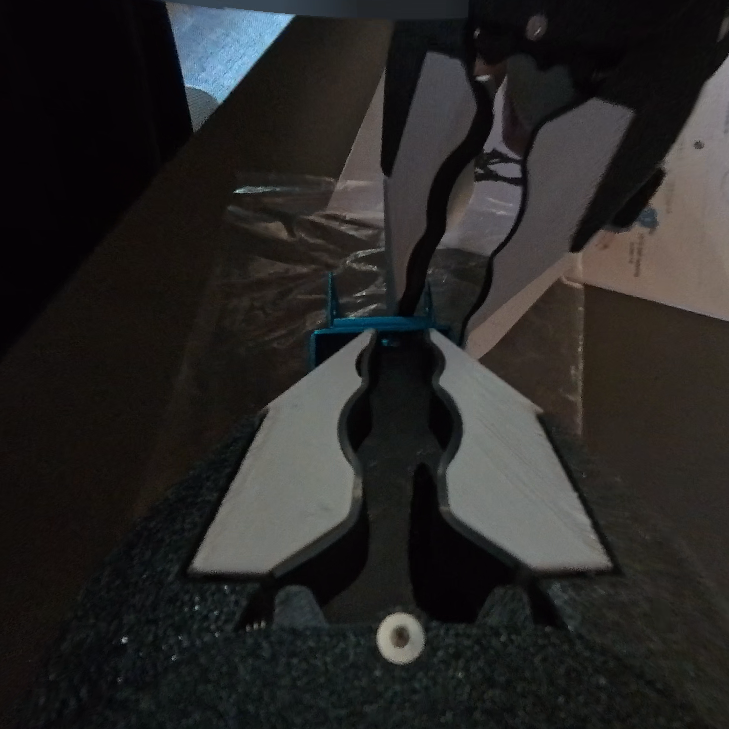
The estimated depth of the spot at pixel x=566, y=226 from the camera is 12.6 centimeters.
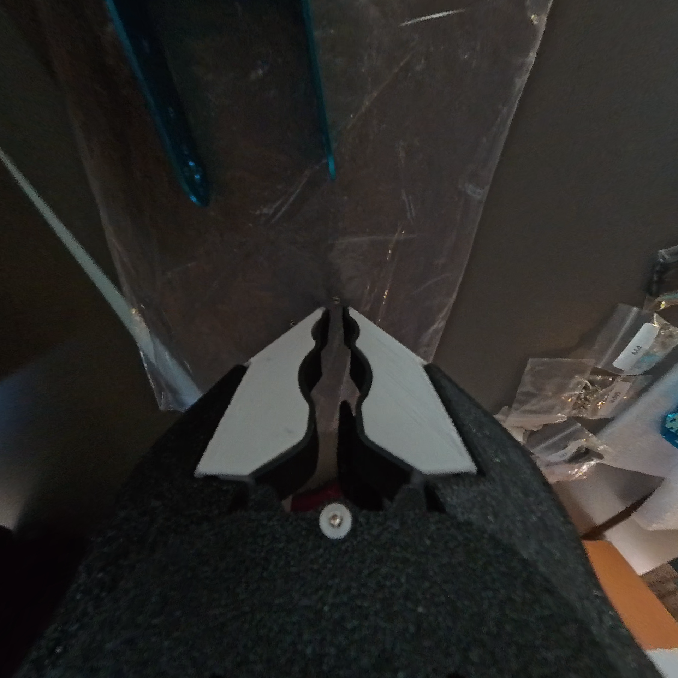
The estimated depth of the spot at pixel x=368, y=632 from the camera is 4.0 centimeters.
